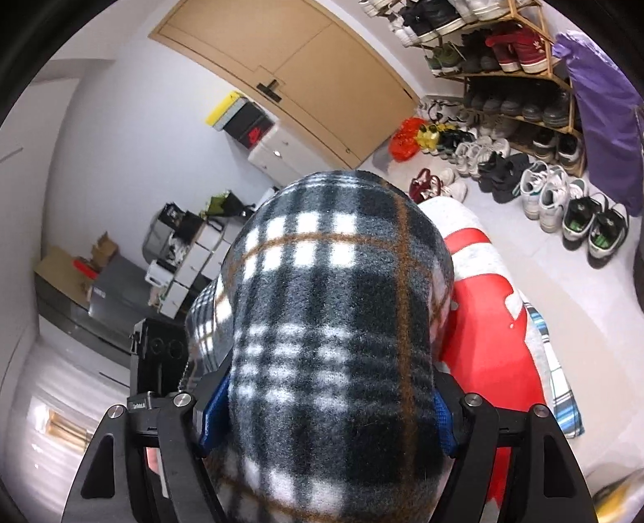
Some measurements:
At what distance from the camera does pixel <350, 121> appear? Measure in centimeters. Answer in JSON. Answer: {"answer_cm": 175.5}
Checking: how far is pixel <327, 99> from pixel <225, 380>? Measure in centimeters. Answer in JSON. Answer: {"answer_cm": 200.2}
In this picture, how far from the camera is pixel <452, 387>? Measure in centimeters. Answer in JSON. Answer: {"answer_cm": 7.9}
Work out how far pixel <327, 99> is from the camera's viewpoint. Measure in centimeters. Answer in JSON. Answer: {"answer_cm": 163.8}
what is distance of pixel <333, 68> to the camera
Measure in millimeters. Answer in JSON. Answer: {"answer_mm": 1486}
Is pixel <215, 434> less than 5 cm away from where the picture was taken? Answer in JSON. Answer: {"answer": false}
